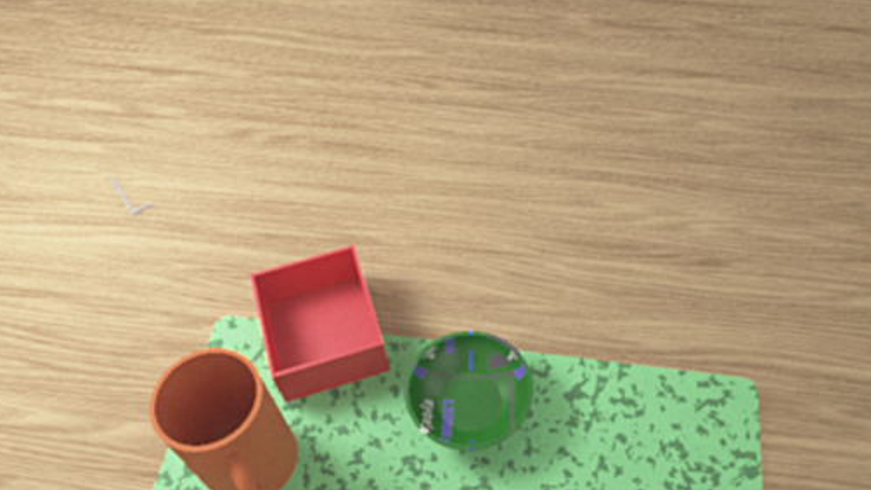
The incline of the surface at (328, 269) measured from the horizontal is 90 deg.
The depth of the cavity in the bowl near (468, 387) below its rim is 0.023m.
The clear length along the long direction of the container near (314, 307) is 0.086m.
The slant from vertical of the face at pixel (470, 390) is 90 deg.
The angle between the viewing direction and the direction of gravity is 35 deg.
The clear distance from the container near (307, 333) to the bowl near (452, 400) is 0.020m.
